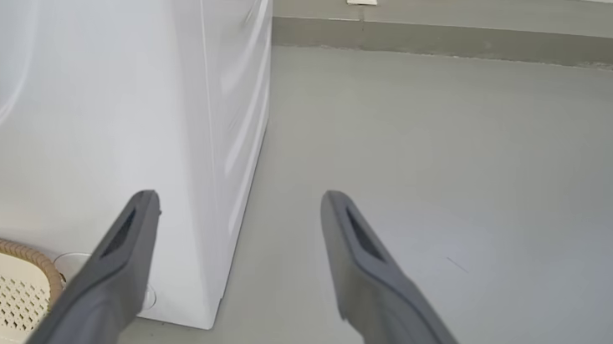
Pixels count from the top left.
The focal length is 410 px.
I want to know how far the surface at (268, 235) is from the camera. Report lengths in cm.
It's 58.6 cm away.
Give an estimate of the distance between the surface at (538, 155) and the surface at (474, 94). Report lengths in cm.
Just about 20.5 cm.
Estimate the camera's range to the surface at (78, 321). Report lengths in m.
I'd estimate 0.062 m.
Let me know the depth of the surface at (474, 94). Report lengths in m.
It's 0.932 m away.
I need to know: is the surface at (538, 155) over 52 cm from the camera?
yes
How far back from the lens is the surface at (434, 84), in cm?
Looks like 95.8 cm.
